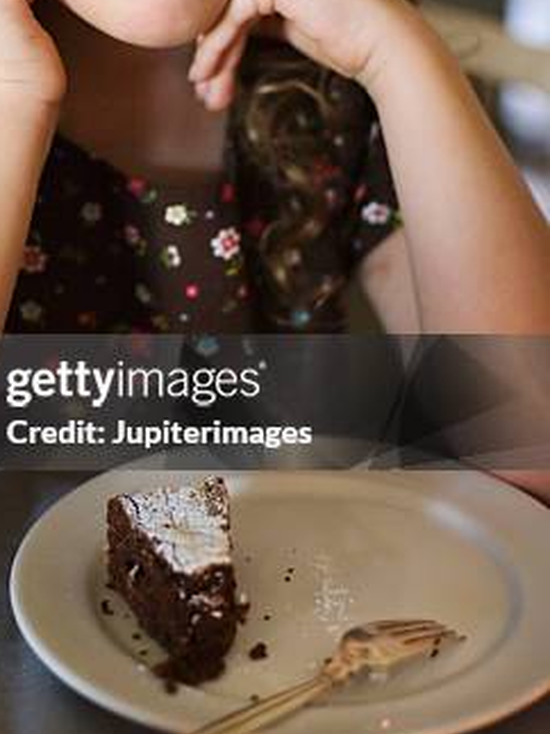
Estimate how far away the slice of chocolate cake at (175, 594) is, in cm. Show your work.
Endpoints: (162, 486), (190, 685)
True size ≈ 6.2 cm
Size in pixels = sqrt((190 - 162)^2 + (685 - 486)^2) = 201 px
Focal length ≈ 1600 px
Distance from the camera = focal length * true size / size in pixels = 1600 * 6.2 / 201 = 49.4 cm
